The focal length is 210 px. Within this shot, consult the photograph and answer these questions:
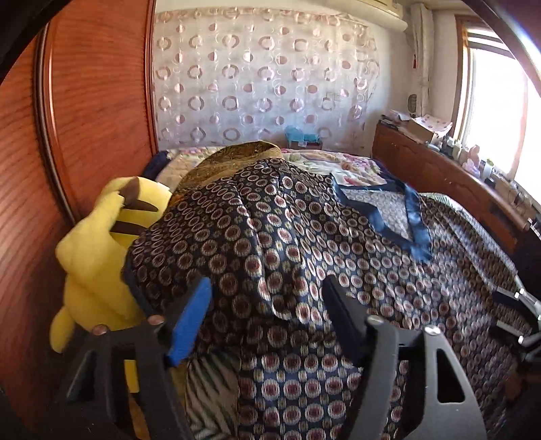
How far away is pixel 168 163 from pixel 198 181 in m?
0.793

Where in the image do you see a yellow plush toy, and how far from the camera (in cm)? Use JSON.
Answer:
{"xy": [97, 250], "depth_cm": 25.0}

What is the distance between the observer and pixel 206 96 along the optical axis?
159.6cm

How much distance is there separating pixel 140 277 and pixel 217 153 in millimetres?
274

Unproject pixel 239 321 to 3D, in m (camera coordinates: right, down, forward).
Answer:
(-0.018, 0.068, 0.139)

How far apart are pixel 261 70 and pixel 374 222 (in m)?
1.859

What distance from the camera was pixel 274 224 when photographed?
0.192 m

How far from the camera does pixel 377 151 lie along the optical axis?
1.963 meters

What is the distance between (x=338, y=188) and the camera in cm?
36.9

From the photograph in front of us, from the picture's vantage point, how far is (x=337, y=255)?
0.767ft

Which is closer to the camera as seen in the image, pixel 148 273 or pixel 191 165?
pixel 148 273

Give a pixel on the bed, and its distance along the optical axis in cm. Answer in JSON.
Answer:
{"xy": [321, 159], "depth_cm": 126.0}

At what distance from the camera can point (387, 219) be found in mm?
323

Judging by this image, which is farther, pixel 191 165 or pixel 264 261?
pixel 191 165

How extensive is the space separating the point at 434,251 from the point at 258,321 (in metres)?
0.308

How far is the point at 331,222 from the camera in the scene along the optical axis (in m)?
0.249

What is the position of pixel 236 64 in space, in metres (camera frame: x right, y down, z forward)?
(-0.250, -1.454, 1.433)

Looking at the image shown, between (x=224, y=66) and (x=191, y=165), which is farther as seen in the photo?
(x=224, y=66)

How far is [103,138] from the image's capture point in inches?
20.07
